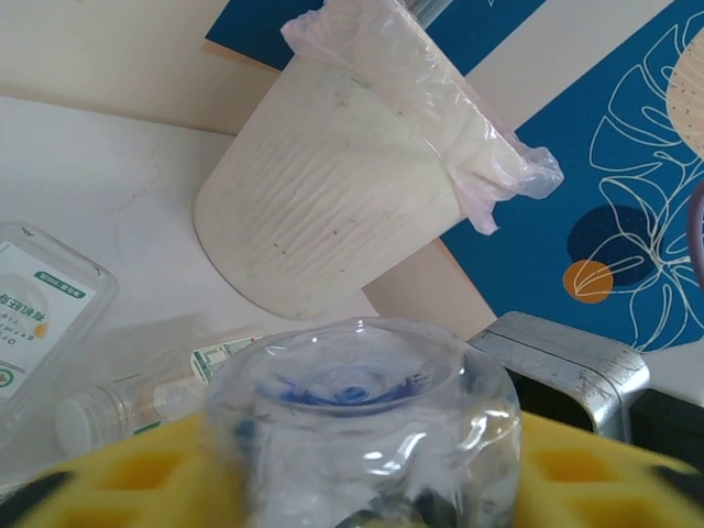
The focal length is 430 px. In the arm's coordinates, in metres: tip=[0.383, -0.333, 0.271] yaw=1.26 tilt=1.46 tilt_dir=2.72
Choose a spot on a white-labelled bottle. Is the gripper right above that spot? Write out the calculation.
White-labelled bottle: at (99, 417)
Spot straight below the gripper: below the image
Error right in the image ≈ -0.018 m
Error up in the image ≈ 0.098 m
Image right, in the arm's axes = (cos(yaw), sin(yaw)) = (cos(1.26), sin(1.26)) = (0.306, 0.952)
Image up, in the arm's axes = (-sin(yaw), cos(yaw)) = (-0.952, 0.306)
Move = error right × image right + error up × image up = -0.018 × (0.306, 0.952) + 0.098 × (-0.952, 0.306) = (-0.099, 0.013) m
Goal = tip + move = (0.383, -0.333) + (-0.099, 0.013) = (0.284, -0.320) m
Distance to move = √((-0.099)² + 0.013²) = 0.100 m
Lined up (within 0.02 m)? 0.100 ≥ 0.02, so no
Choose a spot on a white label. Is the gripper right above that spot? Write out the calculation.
White label: at (42, 301)
Spot straight below the gripper: below the image
Error right in the image ≈ -0.082 m
Error up in the image ≈ 0.144 m
Image right, in the arm's axes = (cos(yaw), sin(yaw)) = (cos(1.26), sin(1.26)) = (0.306, 0.952)
Image up, in the arm's axes = (-sin(yaw), cos(yaw)) = (-0.952, 0.306)
Move = error right × image right + error up × image up = -0.082 × (0.306, 0.952) + 0.144 × (-0.952, 0.306) = (-0.162, -0.034) m
Goal = tip + move = (0.383, -0.333) + (-0.162, -0.034) = (0.221, -0.367) m
Distance to move = √((-0.162)² + (-0.034)²) = 0.166 m
Lined up (within 0.02 m)? 0.166 ≥ 0.02, so no
